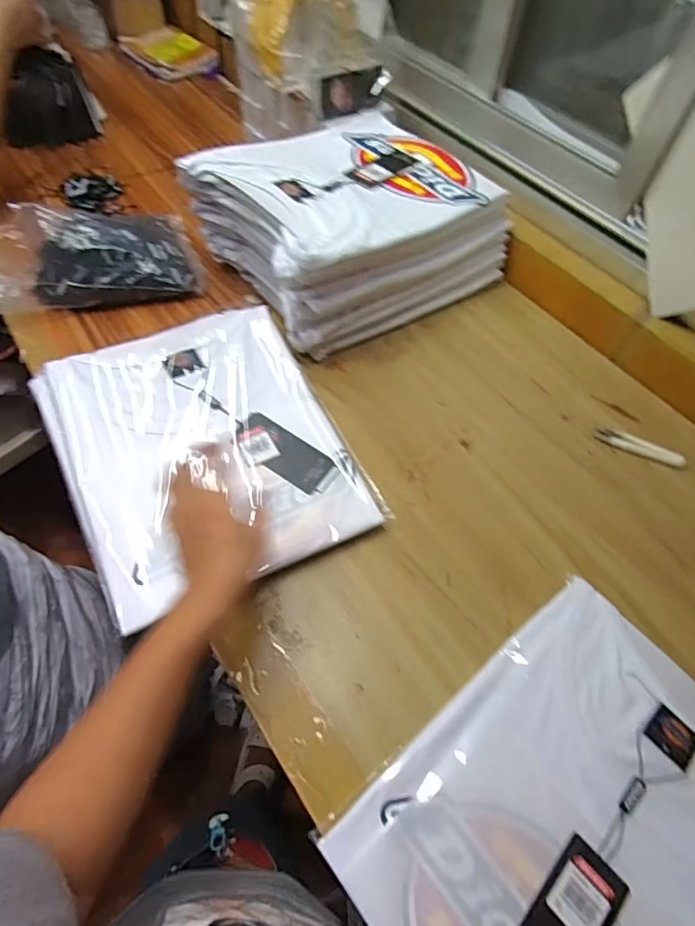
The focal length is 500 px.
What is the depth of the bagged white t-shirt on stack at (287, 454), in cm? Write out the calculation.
Opposite edges: (79, 527), (331, 420)
Real size ≈ 28.8 cm
Size in the image = √((331 − 79)² + (527 − 420)²) = 274 px
Depth = focal length × real size ÷ size in the image = 500 × 28.8 ÷ 274 = 52.6 cm
